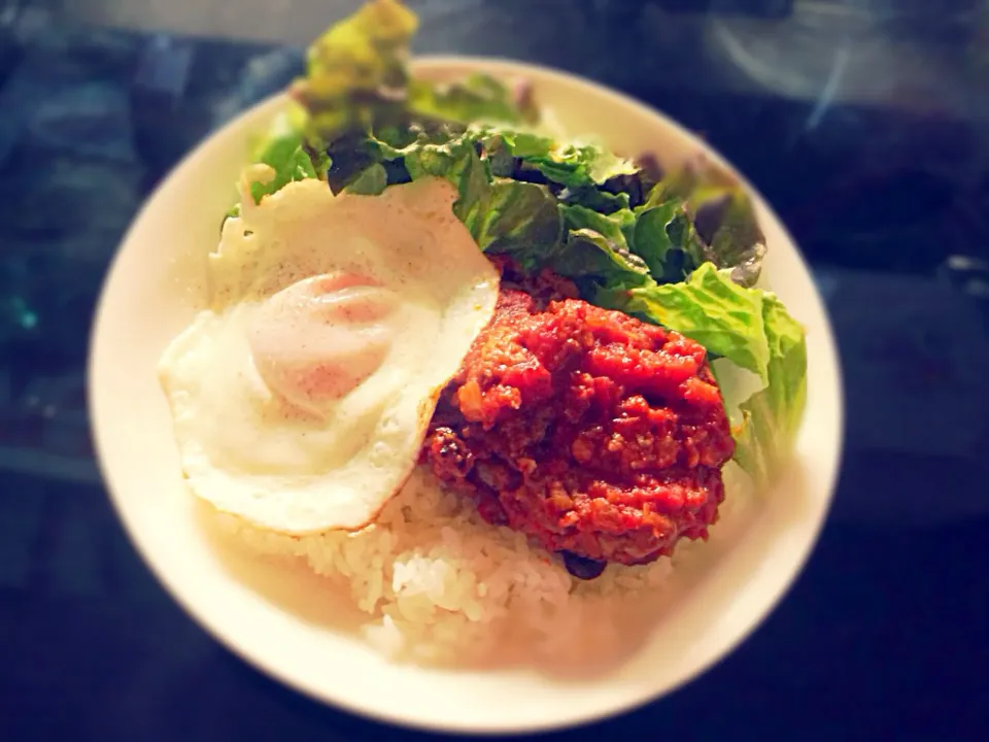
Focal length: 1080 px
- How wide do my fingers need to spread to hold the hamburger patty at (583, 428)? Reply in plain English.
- Maybe 89 mm.
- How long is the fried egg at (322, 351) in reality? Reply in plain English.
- It's 122 mm long.
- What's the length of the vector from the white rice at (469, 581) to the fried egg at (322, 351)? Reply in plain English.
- Around 93 mm, point to point.
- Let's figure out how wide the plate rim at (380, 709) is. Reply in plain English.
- Somewhere near 246 mm.
